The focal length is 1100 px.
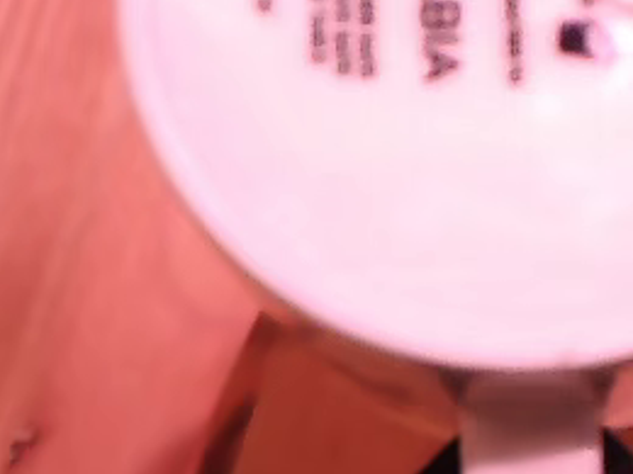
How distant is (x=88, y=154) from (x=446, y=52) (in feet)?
0.587

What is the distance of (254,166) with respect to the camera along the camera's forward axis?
96mm

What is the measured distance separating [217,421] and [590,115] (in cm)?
16.5

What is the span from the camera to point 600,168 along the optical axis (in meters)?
0.091

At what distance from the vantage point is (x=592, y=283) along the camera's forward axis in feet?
0.293

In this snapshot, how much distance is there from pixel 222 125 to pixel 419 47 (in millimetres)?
18

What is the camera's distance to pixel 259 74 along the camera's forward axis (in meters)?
0.098

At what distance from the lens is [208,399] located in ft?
0.802

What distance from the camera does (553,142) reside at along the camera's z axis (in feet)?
0.303

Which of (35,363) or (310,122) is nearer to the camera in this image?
(310,122)

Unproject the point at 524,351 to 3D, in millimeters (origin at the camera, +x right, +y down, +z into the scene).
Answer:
(17, 9, 89)

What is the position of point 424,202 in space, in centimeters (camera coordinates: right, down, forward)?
(0.9, -0.3, 9.3)

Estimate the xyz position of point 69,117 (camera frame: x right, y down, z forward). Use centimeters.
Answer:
(-5.6, -2.7, 26.7)

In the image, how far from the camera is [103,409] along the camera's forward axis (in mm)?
248

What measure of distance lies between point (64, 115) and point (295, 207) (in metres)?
0.183

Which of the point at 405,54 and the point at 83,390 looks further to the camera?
the point at 83,390

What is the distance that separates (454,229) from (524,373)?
1.4cm

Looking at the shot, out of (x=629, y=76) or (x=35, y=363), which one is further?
(x=35, y=363)

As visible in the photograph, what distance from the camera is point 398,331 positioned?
9.1 cm

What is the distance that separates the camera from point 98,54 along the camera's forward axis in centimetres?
27.0

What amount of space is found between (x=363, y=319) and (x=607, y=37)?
3.2cm
